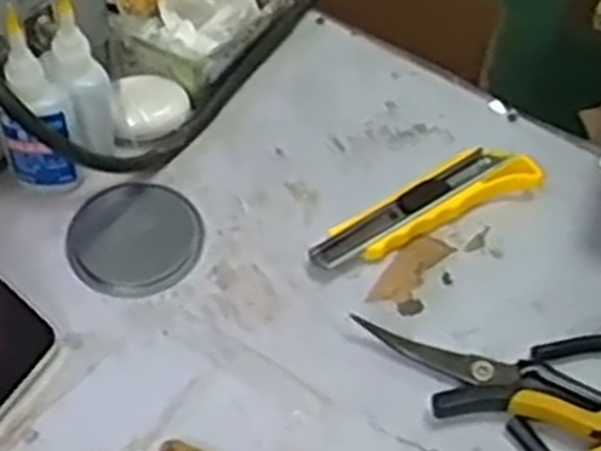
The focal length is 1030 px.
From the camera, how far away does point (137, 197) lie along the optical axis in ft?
2.129

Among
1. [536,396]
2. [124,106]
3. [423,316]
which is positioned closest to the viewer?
[536,396]

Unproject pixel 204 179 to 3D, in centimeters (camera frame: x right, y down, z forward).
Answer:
(-6.1, -3.0, 65.4)

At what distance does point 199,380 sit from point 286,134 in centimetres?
19.1

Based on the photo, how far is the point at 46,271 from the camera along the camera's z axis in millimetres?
611

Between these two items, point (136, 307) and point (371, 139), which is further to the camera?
point (371, 139)

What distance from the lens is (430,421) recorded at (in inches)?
21.89

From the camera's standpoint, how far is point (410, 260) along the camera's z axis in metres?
0.626

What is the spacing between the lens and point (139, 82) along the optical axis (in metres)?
0.689

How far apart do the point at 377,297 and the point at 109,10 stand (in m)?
0.262

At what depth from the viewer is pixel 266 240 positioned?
0.634m

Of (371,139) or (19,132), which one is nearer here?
(19,132)

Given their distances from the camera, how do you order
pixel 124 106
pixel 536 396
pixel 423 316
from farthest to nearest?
pixel 124 106 > pixel 423 316 > pixel 536 396

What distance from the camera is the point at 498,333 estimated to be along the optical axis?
0.595m

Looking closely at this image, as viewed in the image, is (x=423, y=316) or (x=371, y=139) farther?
(x=371, y=139)

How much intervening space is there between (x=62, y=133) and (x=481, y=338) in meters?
0.274

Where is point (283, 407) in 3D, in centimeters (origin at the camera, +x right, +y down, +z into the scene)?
(-0.9, 10.1, 56.6)

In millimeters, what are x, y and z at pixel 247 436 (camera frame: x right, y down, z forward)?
(-29, 114, 555)

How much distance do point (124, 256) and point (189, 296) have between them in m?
0.049

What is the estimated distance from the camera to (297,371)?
1.903ft

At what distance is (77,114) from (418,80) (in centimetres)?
23.8

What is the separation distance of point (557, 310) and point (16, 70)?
34.5cm

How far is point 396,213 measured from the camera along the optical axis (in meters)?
0.624
